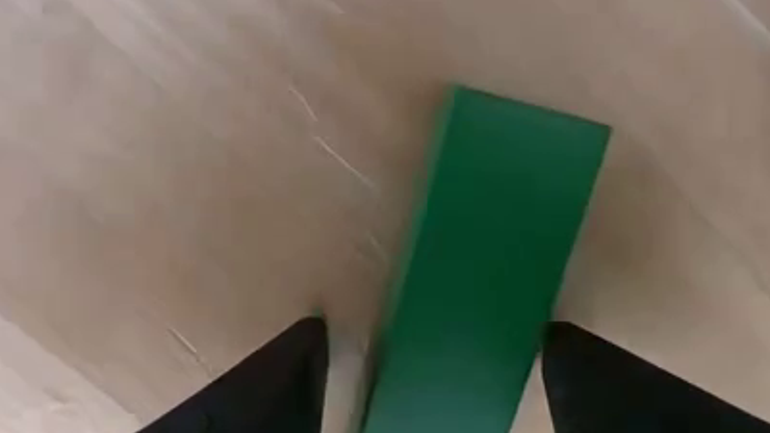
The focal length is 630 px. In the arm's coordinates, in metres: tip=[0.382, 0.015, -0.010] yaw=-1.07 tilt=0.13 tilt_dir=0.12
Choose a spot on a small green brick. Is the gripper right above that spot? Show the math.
Small green brick: pixel (484, 306)
Going straight down, the gripper lands at: (443, 351)
Offset right in the image: about 0.004 m
Offset up in the image: about 0.012 m
Image right, in the arm's axes = (cos(yaw), sin(yaw)) = (cos(-1.07), sin(-1.07)) = (0.480, -0.877)
Image up, in the arm's axes = (-sin(yaw), cos(yaw)) = (0.877, 0.480)
Move = offset right * image right + offset up * image up = 0.004 * (0.480, -0.877) + 0.012 * (0.877, 0.480) = (0.012, 0.002) m
Goal = tip + move = (0.382, 0.015) + (0.012, 0.002) = (0.394, 0.017) m
Distance to move = sqrt(0.012^2 + 0.002^2) = 0.012 m
Lined up (within 0.02 m)? 0.012 < 0.02, so yes
